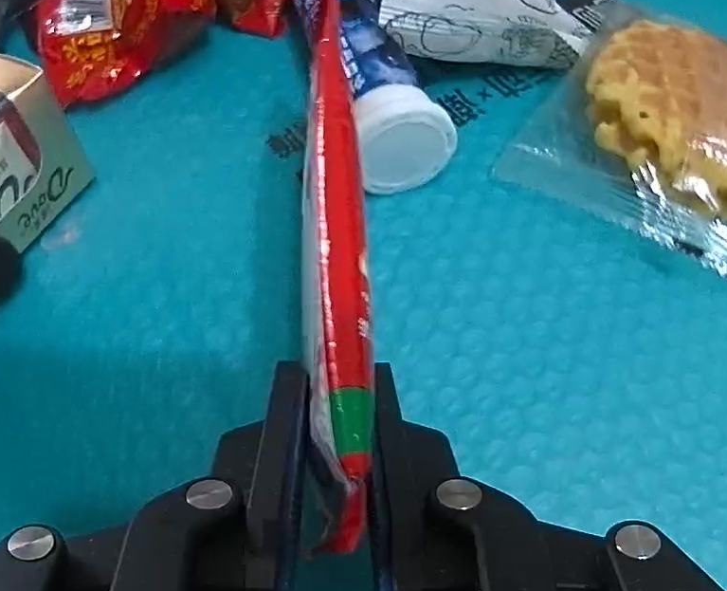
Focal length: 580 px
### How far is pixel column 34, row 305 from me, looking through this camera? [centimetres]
15.5 centimetres

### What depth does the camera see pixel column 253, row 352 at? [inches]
5.9 inches

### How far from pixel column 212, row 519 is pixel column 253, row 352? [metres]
0.077 metres

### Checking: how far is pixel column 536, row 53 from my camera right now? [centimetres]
18.9 centimetres

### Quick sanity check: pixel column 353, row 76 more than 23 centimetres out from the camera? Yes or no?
no

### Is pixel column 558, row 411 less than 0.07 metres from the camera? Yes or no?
no

